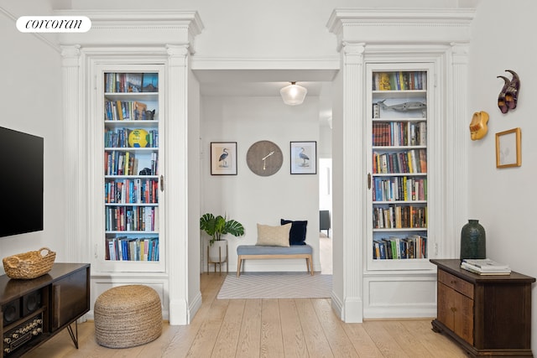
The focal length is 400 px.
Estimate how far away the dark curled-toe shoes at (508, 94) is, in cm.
288.3
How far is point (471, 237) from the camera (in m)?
3.078
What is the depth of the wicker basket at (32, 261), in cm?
248.2
